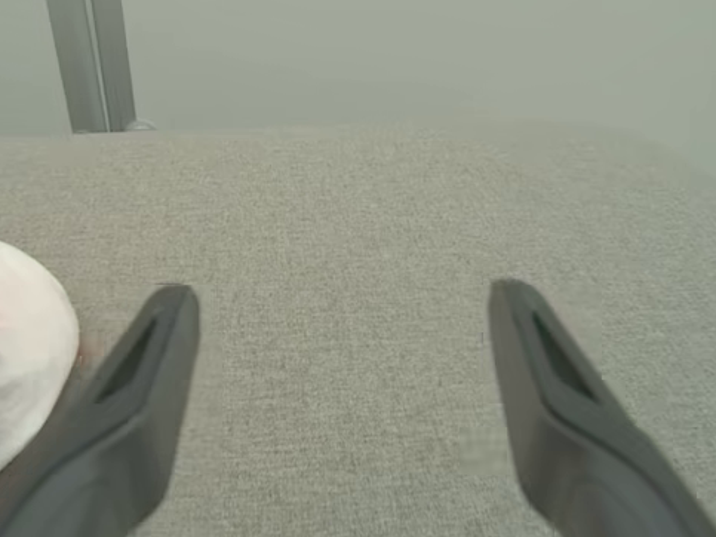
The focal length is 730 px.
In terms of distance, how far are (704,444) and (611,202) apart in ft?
0.61

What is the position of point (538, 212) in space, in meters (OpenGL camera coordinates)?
(0.099, 0.031, -0.405)

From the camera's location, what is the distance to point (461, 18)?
80.7 cm

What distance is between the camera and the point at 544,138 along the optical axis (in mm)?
514

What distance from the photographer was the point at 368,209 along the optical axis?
392mm

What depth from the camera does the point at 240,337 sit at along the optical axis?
29.5 cm

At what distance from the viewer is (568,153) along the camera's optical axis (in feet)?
1.60

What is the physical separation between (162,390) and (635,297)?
29.6 centimetres

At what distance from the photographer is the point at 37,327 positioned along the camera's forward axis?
23.6 cm

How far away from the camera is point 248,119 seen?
2.750ft

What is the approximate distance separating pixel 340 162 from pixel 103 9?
1.472 feet

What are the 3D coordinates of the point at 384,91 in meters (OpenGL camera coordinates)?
(0.030, 0.206, -0.843)

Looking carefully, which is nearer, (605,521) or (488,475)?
(605,521)

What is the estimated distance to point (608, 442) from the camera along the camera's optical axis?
0.08m

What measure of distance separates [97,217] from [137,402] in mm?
307

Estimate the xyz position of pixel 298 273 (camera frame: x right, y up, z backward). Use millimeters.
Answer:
(-27, -2, -334)

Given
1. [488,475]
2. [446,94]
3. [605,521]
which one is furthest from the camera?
[446,94]

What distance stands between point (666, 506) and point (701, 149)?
97.7cm

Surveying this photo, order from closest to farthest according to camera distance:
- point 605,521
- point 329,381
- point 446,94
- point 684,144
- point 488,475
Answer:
point 605,521, point 488,475, point 329,381, point 446,94, point 684,144

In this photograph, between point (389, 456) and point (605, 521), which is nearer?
point (605, 521)

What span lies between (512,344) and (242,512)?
0.16m

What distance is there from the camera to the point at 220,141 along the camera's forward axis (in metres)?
0.47

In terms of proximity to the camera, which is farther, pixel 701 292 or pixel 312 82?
pixel 312 82
